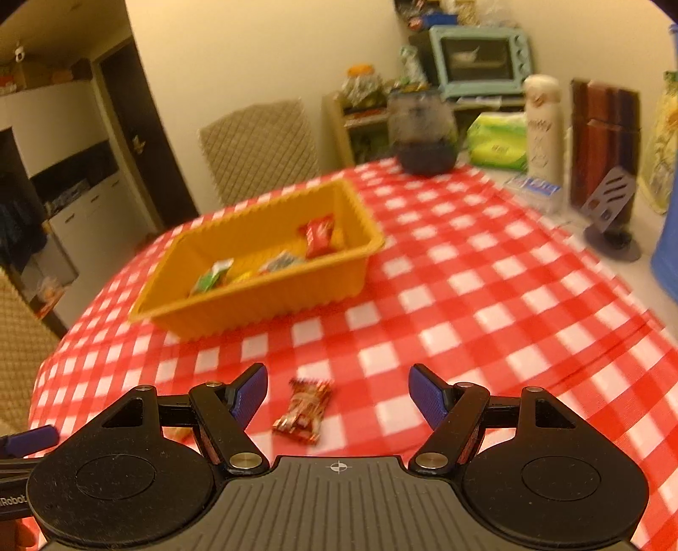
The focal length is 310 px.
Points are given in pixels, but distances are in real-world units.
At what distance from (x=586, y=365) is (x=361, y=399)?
0.610 ft

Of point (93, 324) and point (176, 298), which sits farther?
point (93, 324)

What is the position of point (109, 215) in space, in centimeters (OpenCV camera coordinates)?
(-202.3, -67.8, 219.8)

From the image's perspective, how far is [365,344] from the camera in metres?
0.274

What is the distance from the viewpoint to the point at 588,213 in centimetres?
28.5

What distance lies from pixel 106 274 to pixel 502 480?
9.232 ft

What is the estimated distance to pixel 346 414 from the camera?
0.224 meters

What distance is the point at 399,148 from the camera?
52.8 centimetres

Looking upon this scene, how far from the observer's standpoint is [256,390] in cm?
11.3

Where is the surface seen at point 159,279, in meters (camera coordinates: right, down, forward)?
(-0.220, -0.016, 0.345)

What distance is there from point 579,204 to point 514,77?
1.029m

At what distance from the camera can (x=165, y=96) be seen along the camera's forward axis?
1077 mm

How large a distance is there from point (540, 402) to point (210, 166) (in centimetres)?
127.2

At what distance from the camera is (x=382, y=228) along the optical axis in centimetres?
41.9

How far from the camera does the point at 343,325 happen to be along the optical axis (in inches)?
11.72

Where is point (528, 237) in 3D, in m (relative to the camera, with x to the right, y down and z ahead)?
(0.228, -0.066, 0.328)

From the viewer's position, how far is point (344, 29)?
1.023 metres

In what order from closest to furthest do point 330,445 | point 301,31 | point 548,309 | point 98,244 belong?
point 330,445 → point 548,309 → point 301,31 → point 98,244

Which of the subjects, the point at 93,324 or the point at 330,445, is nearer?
the point at 330,445

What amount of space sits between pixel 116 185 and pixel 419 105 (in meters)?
2.994

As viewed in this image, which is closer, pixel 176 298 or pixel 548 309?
pixel 548 309

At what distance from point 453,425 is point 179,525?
0.210ft

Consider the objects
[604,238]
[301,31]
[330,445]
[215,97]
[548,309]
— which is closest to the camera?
[330,445]
